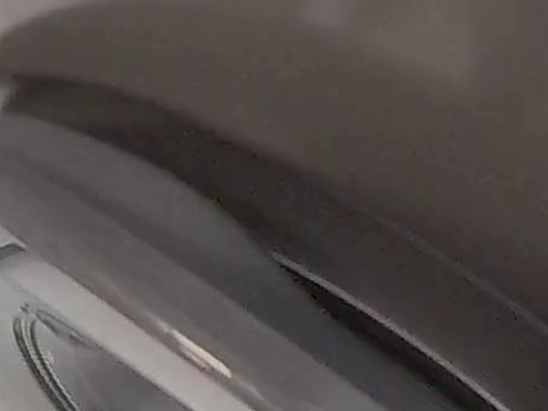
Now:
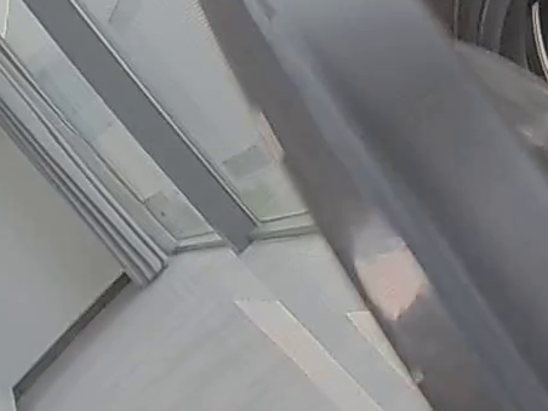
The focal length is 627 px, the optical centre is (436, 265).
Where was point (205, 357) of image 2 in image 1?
out of view
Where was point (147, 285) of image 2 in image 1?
out of view
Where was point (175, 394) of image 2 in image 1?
out of view
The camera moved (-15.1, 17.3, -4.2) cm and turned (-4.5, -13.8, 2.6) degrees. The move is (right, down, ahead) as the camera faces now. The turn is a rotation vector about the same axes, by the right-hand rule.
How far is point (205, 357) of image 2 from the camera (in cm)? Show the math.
In image 1: out of view, so can't triangulate
Estimated depth ≈ 196.0 cm
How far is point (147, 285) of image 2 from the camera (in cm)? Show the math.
In image 1: out of view, so can't triangulate
Estimated depth ≈ 332.7 cm
